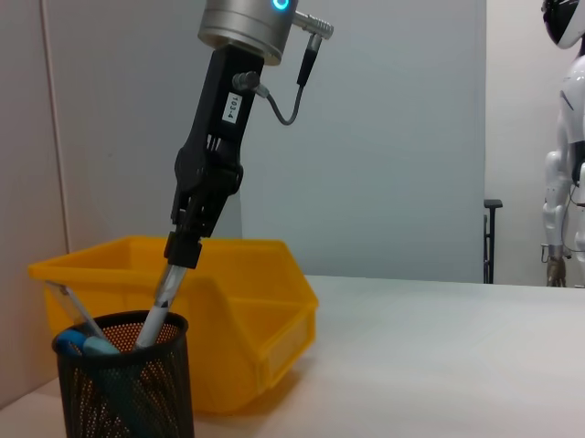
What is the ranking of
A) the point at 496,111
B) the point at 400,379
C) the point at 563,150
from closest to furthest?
1. the point at 400,379
2. the point at 563,150
3. the point at 496,111

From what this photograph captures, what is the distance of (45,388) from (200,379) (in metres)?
0.179

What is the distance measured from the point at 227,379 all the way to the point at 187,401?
0.278ft

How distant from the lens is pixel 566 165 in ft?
6.992

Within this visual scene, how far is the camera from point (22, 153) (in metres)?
0.509

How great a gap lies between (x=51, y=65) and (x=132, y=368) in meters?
0.348

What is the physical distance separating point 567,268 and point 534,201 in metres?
0.339

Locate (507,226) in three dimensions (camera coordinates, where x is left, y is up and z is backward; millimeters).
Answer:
(-1014, -25, -2563)

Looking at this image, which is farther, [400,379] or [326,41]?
[326,41]

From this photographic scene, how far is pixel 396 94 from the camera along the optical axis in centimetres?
87.6

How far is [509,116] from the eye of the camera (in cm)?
249.7

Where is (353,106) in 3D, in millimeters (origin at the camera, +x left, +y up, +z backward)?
(-108, 184, -889)

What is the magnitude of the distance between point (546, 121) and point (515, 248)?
57.6 centimetres

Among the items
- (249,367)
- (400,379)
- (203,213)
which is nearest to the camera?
(203,213)

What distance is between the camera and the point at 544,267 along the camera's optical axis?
2.489 meters

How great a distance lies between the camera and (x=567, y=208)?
220.0cm

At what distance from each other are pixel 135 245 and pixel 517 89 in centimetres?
227.6

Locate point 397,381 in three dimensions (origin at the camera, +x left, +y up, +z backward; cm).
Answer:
(-10.0, -14.5, -50.3)

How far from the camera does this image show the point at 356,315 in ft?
2.262

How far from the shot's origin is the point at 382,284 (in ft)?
2.683

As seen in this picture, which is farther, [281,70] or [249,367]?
[281,70]

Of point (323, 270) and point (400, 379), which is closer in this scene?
point (400, 379)

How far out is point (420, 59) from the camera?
86.2 cm
